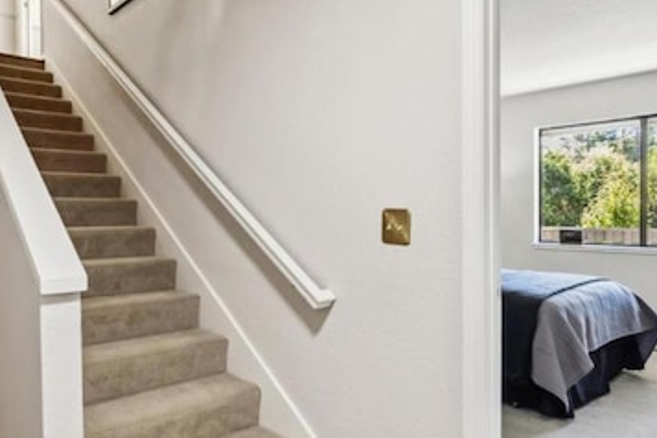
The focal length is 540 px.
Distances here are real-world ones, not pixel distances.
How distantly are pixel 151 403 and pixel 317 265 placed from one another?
873 mm

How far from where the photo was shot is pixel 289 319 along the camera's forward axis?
2.28 meters

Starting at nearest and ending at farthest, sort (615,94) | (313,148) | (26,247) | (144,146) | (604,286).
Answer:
(26,247) < (313,148) < (144,146) < (604,286) < (615,94)

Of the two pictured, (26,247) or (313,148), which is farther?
(313,148)

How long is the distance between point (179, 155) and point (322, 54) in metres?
1.11

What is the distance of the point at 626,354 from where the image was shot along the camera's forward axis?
3.93 m

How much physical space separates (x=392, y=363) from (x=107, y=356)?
117 centimetres

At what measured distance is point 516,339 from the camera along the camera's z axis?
10.5ft

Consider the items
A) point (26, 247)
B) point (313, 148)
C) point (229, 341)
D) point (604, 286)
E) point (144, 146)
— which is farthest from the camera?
point (604, 286)

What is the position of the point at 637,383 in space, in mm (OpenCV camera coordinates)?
(2011, 1088, 3833)

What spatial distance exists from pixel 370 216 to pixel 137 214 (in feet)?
6.25

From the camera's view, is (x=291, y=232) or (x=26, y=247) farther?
(x=291, y=232)

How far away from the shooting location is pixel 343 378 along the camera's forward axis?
2.06 metres

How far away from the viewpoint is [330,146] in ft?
6.83

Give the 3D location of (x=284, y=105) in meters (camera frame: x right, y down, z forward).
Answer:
(-0.20, -0.48, 2.27)

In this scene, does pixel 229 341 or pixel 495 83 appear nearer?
pixel 495 83

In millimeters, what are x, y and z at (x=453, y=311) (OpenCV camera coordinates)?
(375, 286, 1717)

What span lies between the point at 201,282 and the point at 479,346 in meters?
1.55

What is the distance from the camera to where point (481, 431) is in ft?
5.44

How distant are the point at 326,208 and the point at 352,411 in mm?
767

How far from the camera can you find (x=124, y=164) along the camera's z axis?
3.45 m

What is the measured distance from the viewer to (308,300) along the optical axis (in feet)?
6.74

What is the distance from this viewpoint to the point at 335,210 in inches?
81.4
